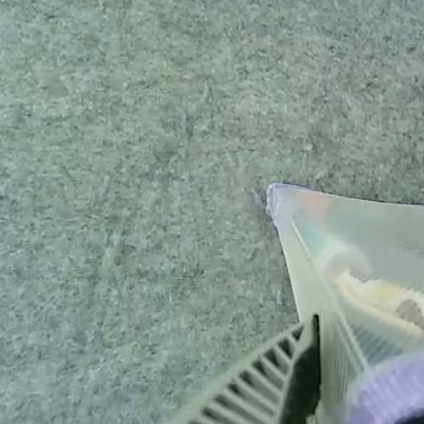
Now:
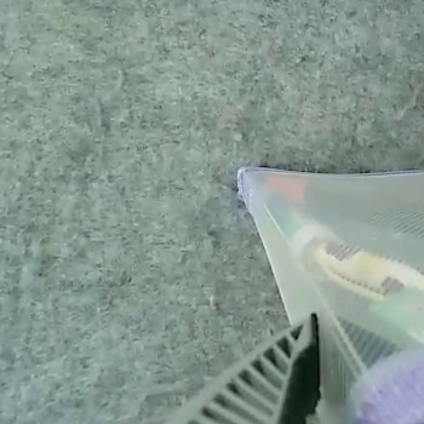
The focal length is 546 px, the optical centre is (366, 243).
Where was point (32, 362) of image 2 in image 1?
[102, 346]
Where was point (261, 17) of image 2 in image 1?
[331, 48]
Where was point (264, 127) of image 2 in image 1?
[332, 141]
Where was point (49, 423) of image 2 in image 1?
[113, 408]
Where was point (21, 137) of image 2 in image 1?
[113, 138]
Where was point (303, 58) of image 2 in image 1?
[368, 84]
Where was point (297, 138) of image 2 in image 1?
[362, 153]
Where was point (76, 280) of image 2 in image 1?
[152, 270]
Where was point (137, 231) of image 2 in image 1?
[211, 228]
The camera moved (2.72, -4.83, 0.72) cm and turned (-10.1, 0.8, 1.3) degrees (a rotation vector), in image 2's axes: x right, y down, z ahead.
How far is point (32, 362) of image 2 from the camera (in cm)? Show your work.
Match in image 1: (102, 346)
Lens distortion: small
With the camera's turn undone = (102, 346) rotated by (10.1, -0.8, -1.3) degrees = (99, 255)
Parallax in y = 255 - 362 = -107 px
Pixels from centre = 255 - 243 = 12 px
Depth = (focal length * move down - pixels from centre * move ahead) / parallax = (546 * (-4.83) - 12 * 0.72) / (-107) = (-2637.18 - 8.64) / (-107) = -2645.82 / (-107) = 24.7 cm
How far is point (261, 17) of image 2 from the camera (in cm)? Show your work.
Match in image 1: (331, 48)
Lens distortion: small
With the camera's turn undone = (331, 48) rotated by (10.1, -0.8, -1.3) degrees = (314, -68)
Parallax in y = -68 - 17 = -85 px
Pixels from centre = -68 - 243 = -311 px
Depth = (focal length * move down - pixels from centre * move ahead) / parallax = (546 * (-4.83) - (-311) * 0.72) / (-85) = (-2637.18 - (-223.92)) / (-85) = -2413.26 / (-85) = 28.4 cm
